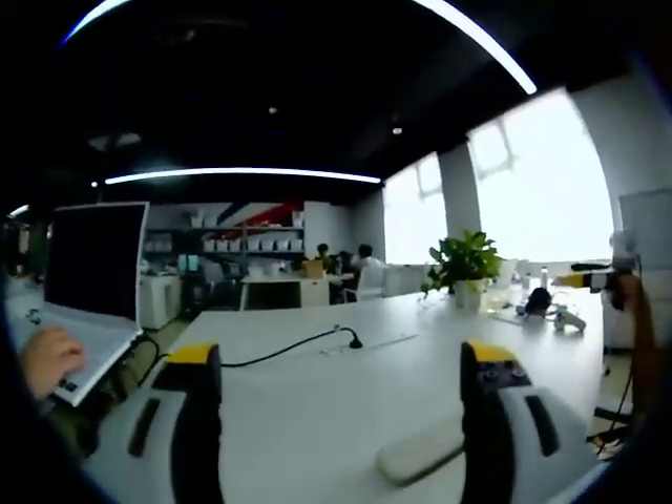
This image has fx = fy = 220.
Prompt: How far does the white table near column 315, row 411 lie from the point of view of this shot, in m?
Response: 0.28 meters

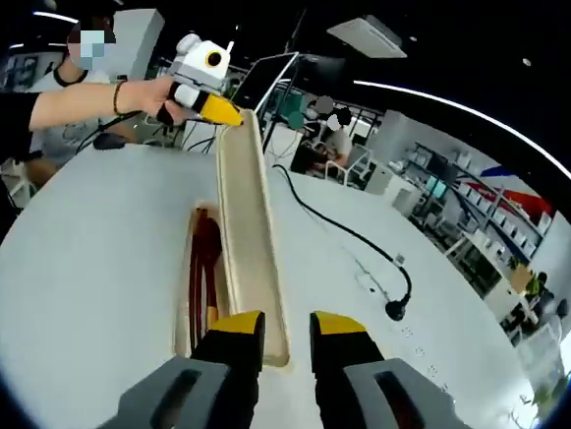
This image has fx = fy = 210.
Prompt: How far does the cutlery case near column 185, row 303 lie from the point of view of this shot, in m?
Response: 0.18 meters

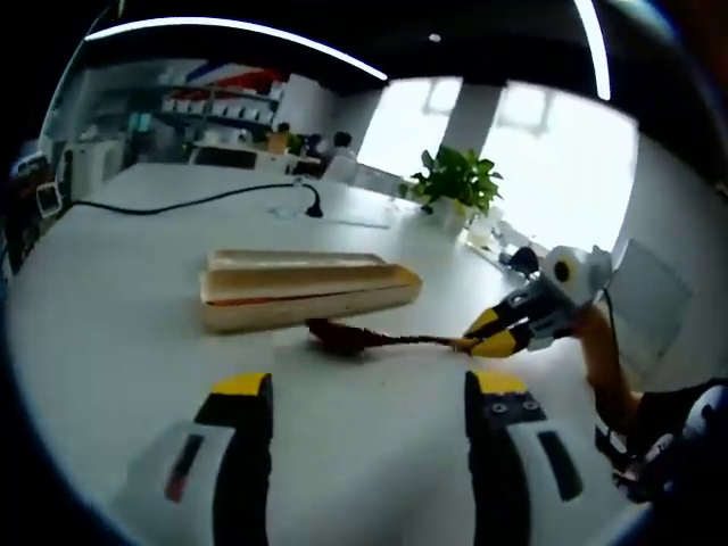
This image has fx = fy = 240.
Prompt: How far does the potted plant near column 460, row 181 lie from the point of view of this shot, in m?
Response: 0.85 meters

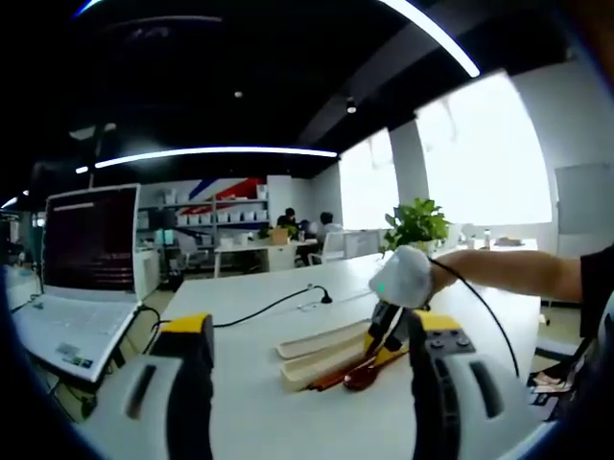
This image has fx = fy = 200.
Prompt: How far does the potted plant near column 417, row 225 lie from the point of view of this shot, in m?
Response: 0.93 meters

